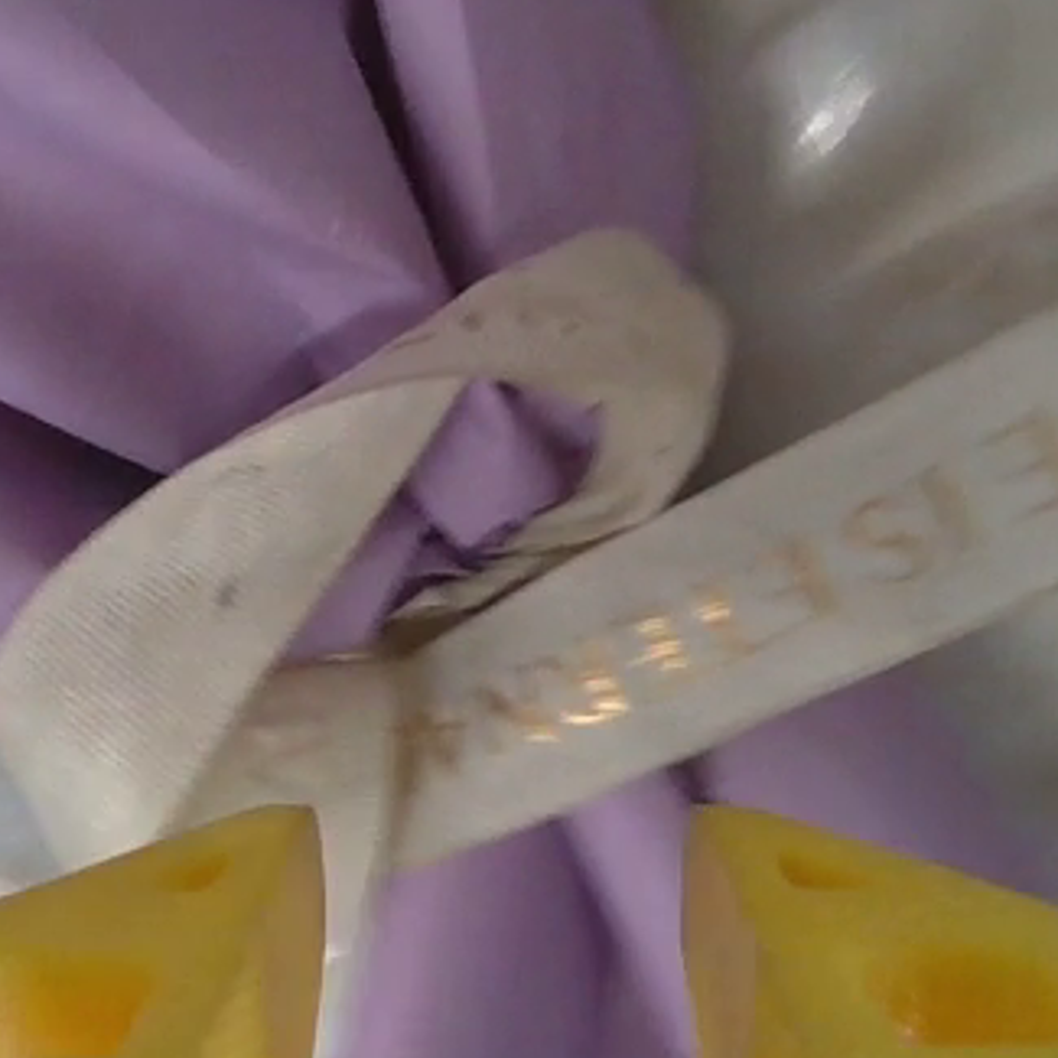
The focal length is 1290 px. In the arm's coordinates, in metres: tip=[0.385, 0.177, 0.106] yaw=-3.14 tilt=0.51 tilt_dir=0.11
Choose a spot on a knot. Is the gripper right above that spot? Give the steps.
Knot: at (496, 457)
Where the gripper would land: (748, 506)
Error right in the image ≈ -0.027 m
Error up in the image ≈ 0.001 m
Image right, in the arm's axes = (cos(yaw), sin(yaw)) = (cos(-3.14), sin(-3.14)) = (-1.000, -0.002)
Image up, in the arm's axes = (-sin(yaw), cos(yaw)) = (0.002, -1.000)
Move = error right × image right + error up × image up = -0.027 × (-1.000, -0.002) + 0.001 × (0.002, -1.000) = (0.027, -0.001) m
New position = tip + move = (0.385, 0.177) + (0.027, -0.001) = (0.412, 0.176) m
Distance to move = √(0.027² + (-0.001)²) = 0.027 m
Lined up (within 0.02 m)? 0.027 ≥ 0.02, so no
